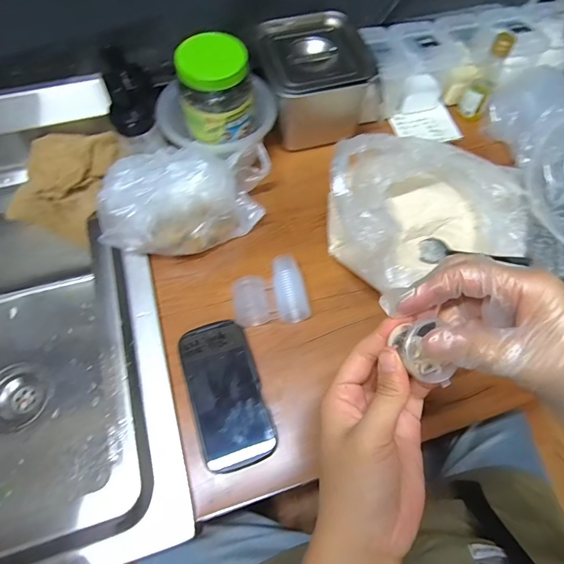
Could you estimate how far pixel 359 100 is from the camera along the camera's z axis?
0.588m

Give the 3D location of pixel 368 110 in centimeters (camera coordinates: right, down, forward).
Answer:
(14.2, -28.3, 62.6)

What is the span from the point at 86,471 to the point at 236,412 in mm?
351

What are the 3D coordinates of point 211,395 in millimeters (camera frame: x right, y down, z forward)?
(-79, 127, 426)

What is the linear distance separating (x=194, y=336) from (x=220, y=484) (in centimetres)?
16.5

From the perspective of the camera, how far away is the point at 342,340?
0.490 meters

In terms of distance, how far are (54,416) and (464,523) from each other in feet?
2.072

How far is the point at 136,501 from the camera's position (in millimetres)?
389

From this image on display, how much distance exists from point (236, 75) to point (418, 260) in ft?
1.103

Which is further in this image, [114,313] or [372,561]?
[114,313]

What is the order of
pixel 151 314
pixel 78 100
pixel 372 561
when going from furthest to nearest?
pixel 78 100
pixel 151 314
pixel 372 561

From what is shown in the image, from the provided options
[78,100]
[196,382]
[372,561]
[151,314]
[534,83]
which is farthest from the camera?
[534,83]

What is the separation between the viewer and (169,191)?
1.545 feet

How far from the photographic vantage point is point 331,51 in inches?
22.40

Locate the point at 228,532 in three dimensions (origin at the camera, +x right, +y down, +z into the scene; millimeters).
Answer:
(-76, 357, 538)

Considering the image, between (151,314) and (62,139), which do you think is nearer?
(151,314)

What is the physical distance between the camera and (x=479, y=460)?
24.23 inches

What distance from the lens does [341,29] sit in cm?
58.3

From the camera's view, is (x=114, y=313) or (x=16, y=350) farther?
(x=16, y=350)

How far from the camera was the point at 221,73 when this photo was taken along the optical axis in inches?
18.82

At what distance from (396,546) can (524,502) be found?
0.430 metres

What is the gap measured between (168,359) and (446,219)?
398 mm

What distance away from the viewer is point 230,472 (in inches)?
15.80
